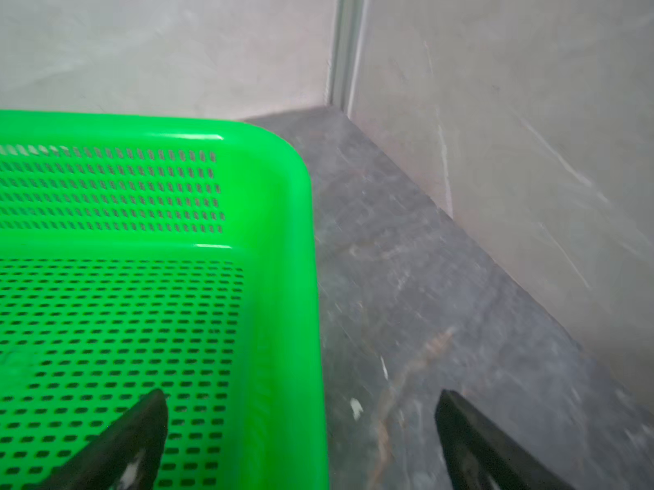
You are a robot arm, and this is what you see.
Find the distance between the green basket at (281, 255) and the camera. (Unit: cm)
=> 12.7
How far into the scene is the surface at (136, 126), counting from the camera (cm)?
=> 17.7
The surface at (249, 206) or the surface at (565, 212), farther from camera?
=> surface at (565, 212)
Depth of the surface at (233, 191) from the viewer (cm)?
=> 20.5
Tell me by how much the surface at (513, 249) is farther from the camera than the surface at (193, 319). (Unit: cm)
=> 10.5
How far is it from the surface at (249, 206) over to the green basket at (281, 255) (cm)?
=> 9.7
